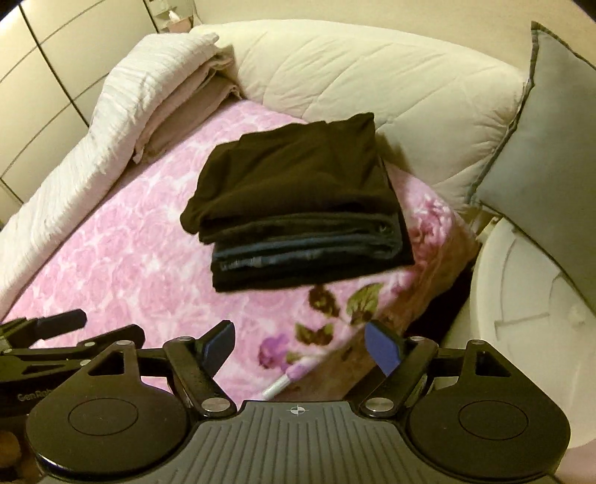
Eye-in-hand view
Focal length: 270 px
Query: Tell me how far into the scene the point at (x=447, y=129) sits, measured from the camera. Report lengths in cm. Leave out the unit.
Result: 41.8
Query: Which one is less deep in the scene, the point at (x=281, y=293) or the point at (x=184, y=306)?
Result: point at (x=281, y=293)
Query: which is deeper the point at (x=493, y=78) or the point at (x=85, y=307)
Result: point at (x=85, y=307)
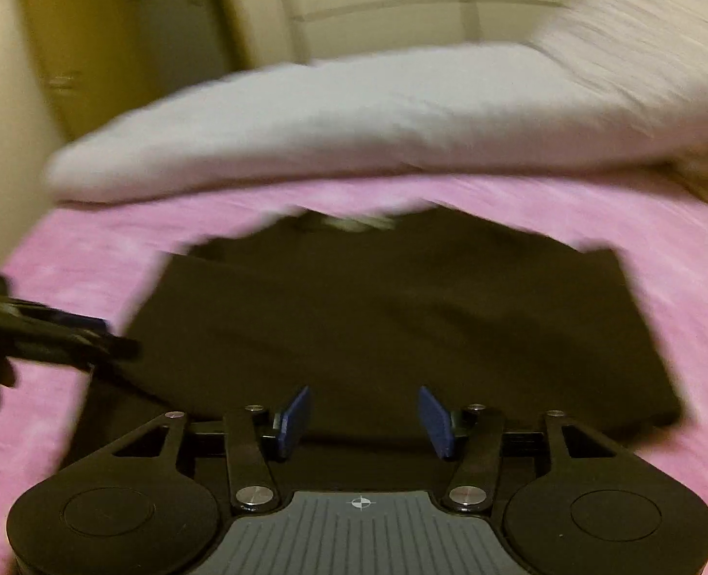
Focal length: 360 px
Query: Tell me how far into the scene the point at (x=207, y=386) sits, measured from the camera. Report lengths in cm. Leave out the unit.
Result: 27.7
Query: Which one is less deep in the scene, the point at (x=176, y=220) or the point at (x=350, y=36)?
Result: point at (x=176, y=220)
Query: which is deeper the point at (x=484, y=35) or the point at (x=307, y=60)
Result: point at (x=307, y=60)
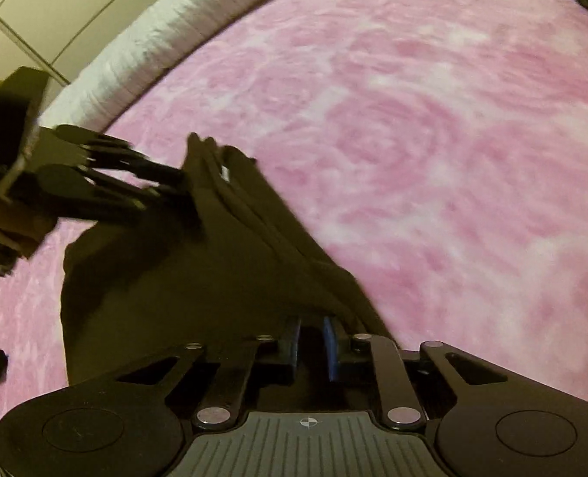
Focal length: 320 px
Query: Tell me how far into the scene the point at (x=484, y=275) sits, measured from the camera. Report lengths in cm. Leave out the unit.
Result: 15.9
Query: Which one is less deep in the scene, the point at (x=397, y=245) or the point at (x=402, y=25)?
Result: point at (x=397, y=245)
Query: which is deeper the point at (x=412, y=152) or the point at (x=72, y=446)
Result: point at (x=412, y=152)
